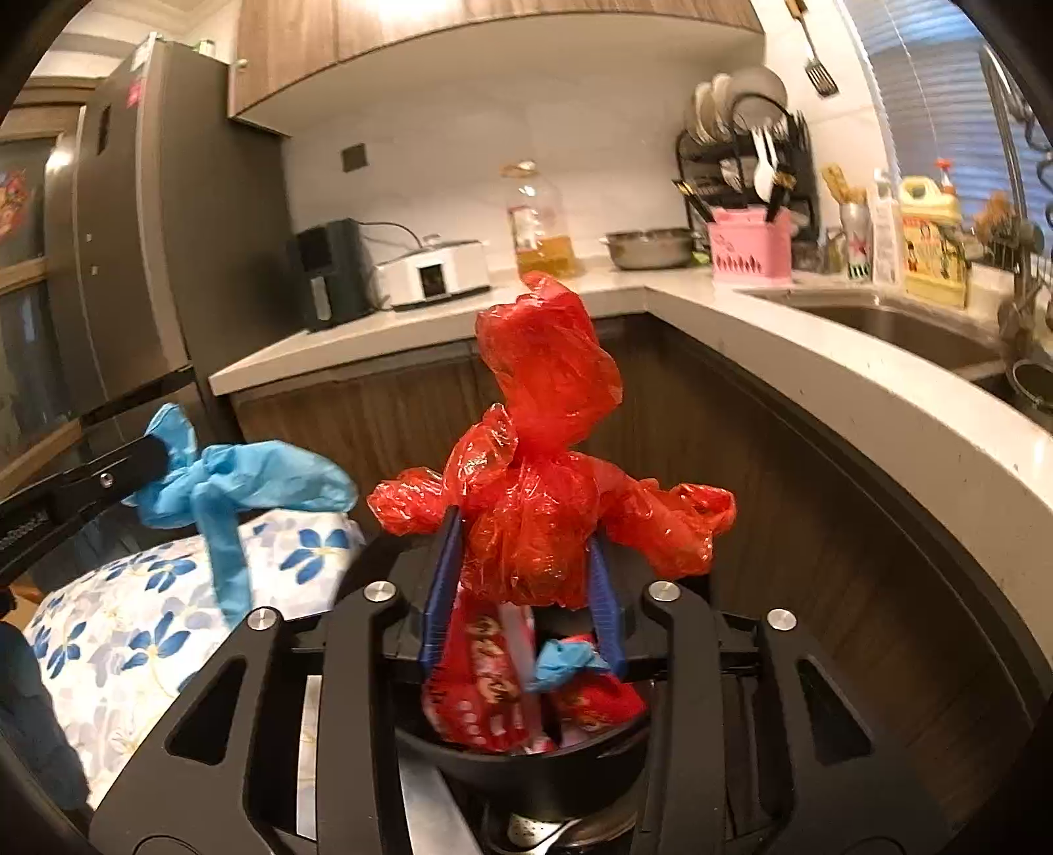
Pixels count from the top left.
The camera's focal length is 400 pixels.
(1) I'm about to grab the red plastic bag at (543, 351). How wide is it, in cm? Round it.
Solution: 3 centimeters
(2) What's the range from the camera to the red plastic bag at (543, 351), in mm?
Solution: 108 millimeters
